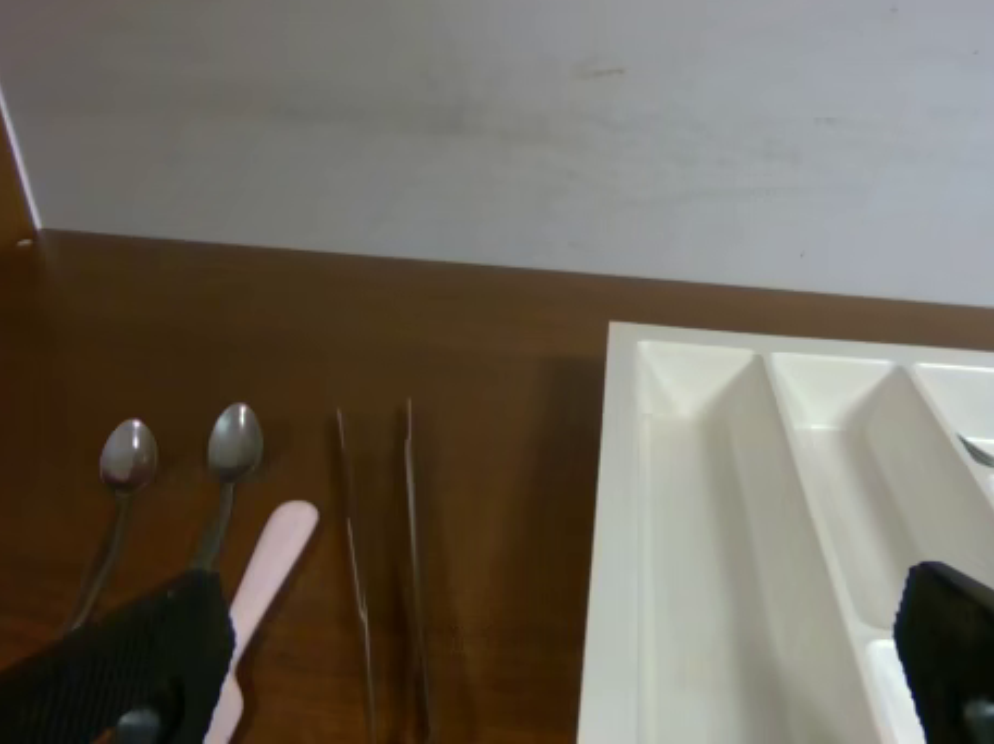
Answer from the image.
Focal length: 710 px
> Reading the image from its right edge, does the metal spoon seen at (129, 449) come later than the white plastic spoon seen at (290, 527)?
yes
> If the left and right halves of the photo were swapped, would the white plastic spoon seen at (290, 527) end up in the right half?
yes
> Which side of the metal spoon seen at (129, 449) would you tap to send it away from the middle of the picture, left or right?
right
